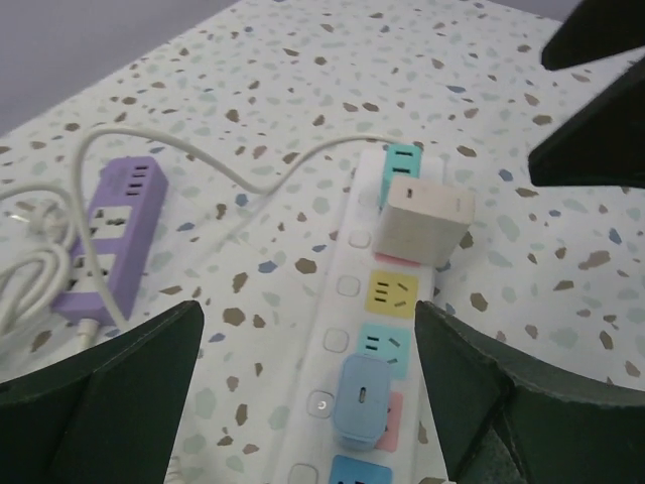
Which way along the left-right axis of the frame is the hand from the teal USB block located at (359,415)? left
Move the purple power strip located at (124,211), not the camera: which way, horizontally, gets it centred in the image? right
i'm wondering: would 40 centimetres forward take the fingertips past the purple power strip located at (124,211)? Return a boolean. True
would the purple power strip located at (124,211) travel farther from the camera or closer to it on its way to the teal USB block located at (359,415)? closer
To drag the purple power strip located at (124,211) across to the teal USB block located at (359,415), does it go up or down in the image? down
